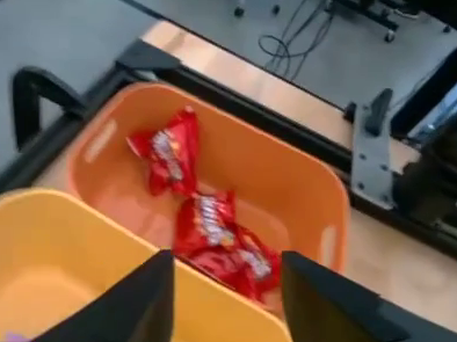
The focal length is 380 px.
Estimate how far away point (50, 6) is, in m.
1.992
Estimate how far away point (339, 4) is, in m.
3.230
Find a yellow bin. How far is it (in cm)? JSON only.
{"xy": [37, 254], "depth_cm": 25.6}
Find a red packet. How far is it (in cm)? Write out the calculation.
Location: (204, 222)
Opposite edges: (176, 224), (232, 224)
Size in the image = 232 − 176 = 56 px
Physical size ≈ 4.9 cm
Depth = focal length × physical size / size in the image = 380 × 4.9 / 56 = 33.3 cm
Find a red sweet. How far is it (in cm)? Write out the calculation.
Location: (166, 146)
Opposite edges: (162, 129), (191, 192)
Size in the image = √((191 − 162)² + (192 − 129)²) = 69 px
Physical size ≈ 6.1 cm
Depth = focal length × physical size / size in the image = 380 × 6.1 / 69 = 33.6 cm
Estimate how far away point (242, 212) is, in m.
0.368
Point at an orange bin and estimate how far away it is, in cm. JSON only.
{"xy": [292, 195], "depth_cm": 35.3}
